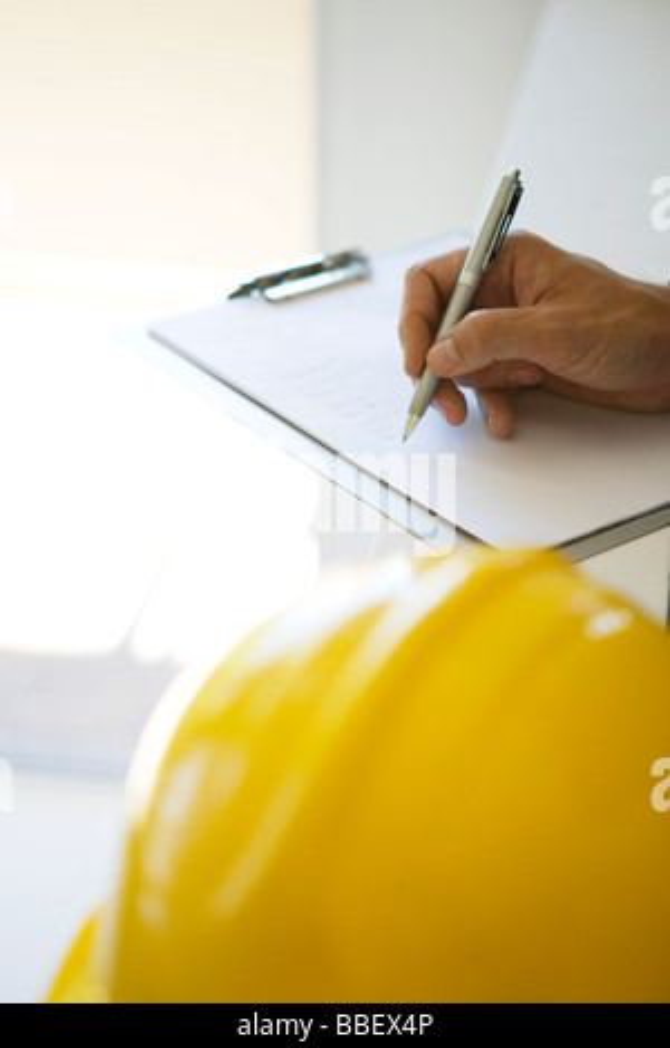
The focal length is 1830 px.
Prompt: Estimate the silver pen's real width, not how big it looks in the image. Reply in plain English.
Response: Something like 0.009 metres.

Prompt: What size is the silver pen along its longest edge? Reply in plain English.
Response: Somewhere around 0.142 metres.

Prompt: Quick check: how far is the metal clip on clipboard at 307,275 from the silver pen at 470,282? Reply in plain English.
Response: About 0.137 metres.

